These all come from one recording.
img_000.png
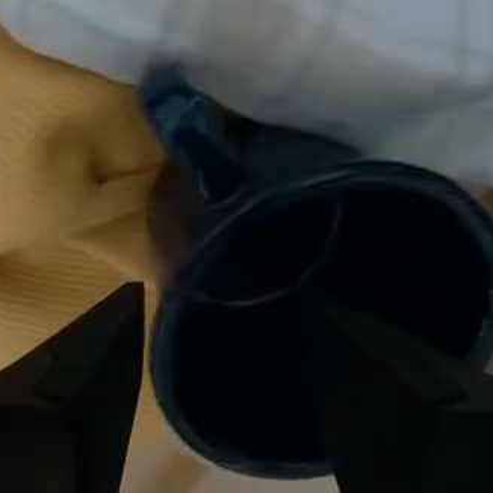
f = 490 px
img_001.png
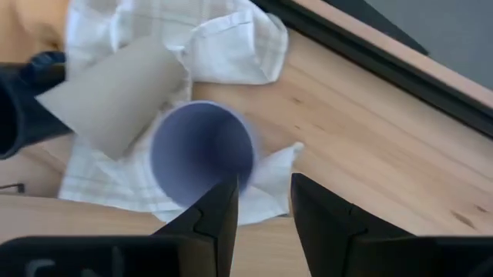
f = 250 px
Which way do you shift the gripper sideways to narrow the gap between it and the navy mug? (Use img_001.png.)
Left.
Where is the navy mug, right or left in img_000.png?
Right.
